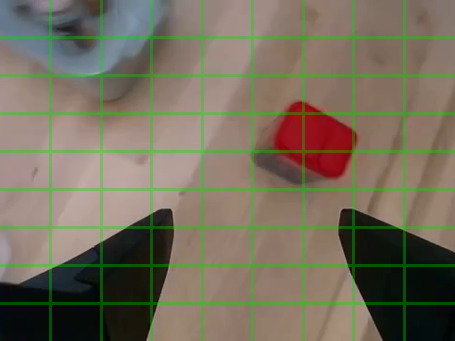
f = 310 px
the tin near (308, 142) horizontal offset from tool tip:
right by 5.5 cm
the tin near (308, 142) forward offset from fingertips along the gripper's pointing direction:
14.3 cm
